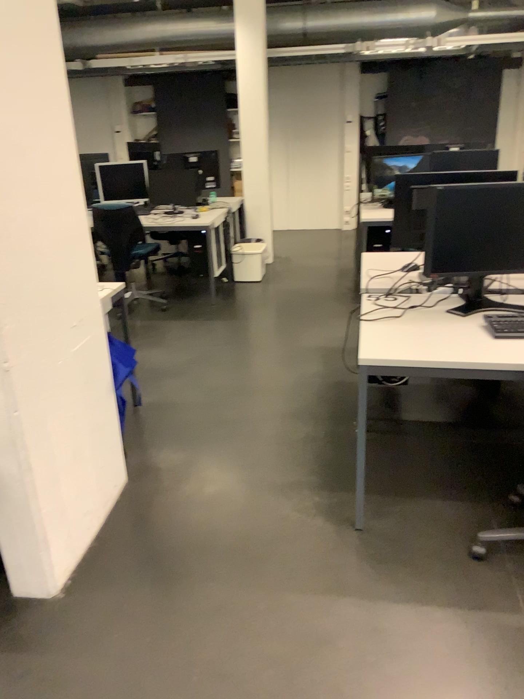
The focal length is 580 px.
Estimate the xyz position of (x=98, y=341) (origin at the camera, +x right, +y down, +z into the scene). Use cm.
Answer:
(-65, 0, 233)

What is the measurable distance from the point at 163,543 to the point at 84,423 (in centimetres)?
55

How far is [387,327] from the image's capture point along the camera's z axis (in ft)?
7.45

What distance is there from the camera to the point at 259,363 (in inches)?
151

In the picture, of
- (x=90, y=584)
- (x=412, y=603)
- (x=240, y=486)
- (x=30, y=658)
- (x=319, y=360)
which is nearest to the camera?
(x=30, y=658)

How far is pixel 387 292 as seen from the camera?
275 cm

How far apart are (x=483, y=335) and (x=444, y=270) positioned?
0.37m

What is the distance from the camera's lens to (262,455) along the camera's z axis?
9.20 feet

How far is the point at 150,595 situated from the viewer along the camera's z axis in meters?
1.99

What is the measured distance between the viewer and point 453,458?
106 inches

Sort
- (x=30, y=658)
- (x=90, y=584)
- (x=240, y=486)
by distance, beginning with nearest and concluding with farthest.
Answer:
(x=30, y=658), (x=90, y=584), (x=240, y=486)

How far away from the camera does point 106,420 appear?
8.08ft

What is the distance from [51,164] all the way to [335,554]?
1699 millimetres

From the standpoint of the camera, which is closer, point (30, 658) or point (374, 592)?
point (30, 658)

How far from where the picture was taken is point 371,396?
3.30 metres

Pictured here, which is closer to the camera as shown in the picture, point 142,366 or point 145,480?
point 145,480

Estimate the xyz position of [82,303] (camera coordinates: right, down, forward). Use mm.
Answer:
(-665, -144, 2152)

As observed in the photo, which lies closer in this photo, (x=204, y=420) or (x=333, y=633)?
(x=333, y=633)

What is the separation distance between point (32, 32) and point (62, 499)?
1.53m

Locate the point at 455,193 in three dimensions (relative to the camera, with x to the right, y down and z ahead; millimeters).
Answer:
(801, -607, 2377)

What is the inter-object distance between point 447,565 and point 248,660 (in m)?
0.79

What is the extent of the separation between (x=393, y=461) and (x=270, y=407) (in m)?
0.83

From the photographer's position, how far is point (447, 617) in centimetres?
185
